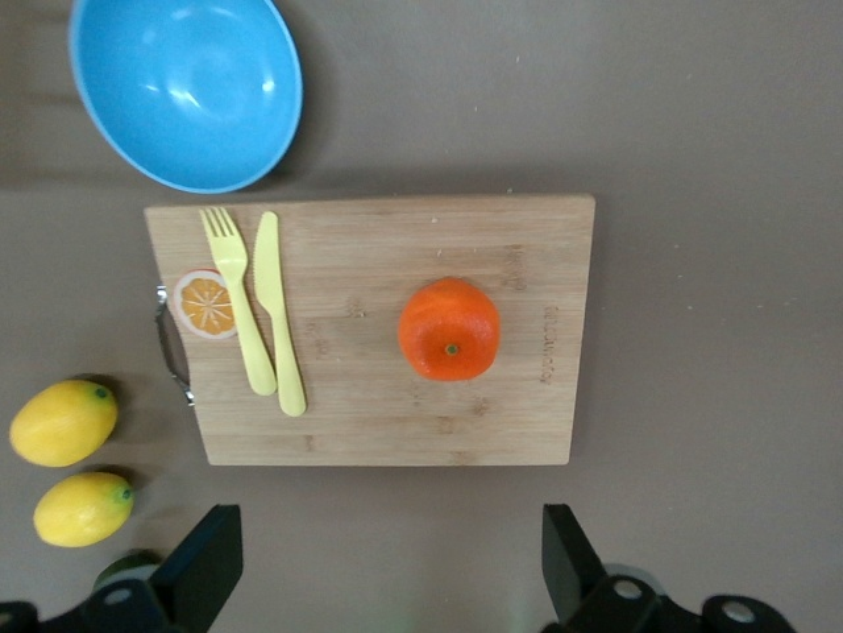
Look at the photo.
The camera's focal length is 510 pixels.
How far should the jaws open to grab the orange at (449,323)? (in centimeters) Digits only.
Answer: 7.0
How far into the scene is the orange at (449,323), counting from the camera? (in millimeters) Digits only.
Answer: 341
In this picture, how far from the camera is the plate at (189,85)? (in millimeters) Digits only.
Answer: 336
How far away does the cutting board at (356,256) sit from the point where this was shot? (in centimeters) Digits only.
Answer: 38.3
